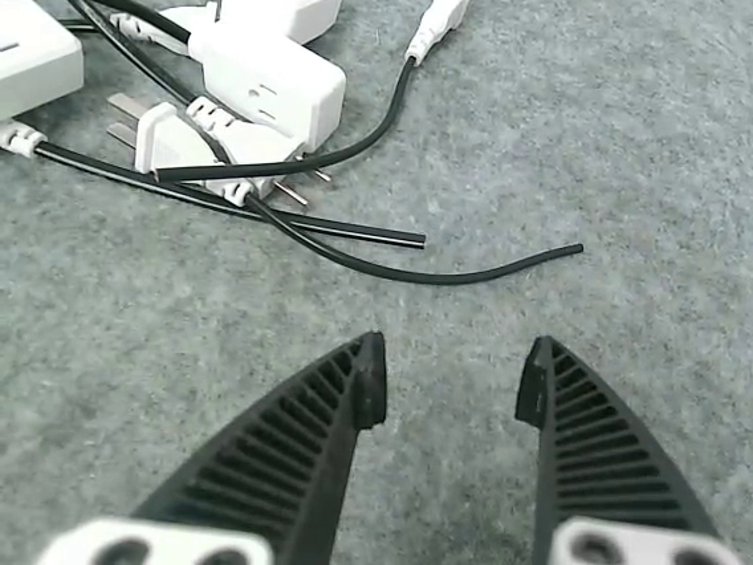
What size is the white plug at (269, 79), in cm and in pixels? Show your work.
True size ≈ 5.9 cm
Edge pixels: (191, 37), (340, 118)
Apparent size = √((340 - 191)² + (118 - 37)²) = 170 px
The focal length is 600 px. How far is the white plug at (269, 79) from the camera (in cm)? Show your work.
Distance = focal length · true size / apparent size = 600 · 5.9 / 170 = 20.8 cm
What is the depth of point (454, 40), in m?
0.265
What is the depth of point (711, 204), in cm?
24.0
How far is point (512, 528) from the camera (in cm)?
16.7
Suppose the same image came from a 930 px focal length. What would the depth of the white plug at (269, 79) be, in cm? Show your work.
Distance = focal length · true size / apparent size = 930 · 5.9 / 170 = 32.3 cm
